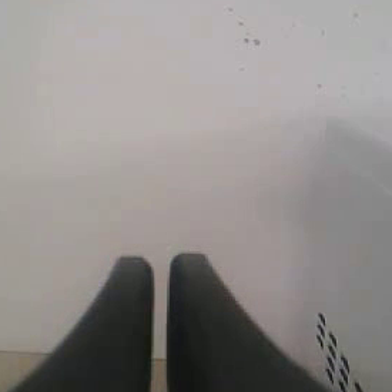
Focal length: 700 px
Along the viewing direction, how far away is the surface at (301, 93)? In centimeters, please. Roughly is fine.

Roughly 63 cm.

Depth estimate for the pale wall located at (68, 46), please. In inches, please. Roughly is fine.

Roughly 24 in.

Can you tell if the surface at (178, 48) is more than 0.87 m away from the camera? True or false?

False.

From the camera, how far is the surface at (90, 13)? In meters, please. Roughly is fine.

Roughly 0.60 m.

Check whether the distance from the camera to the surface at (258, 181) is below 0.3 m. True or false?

False.

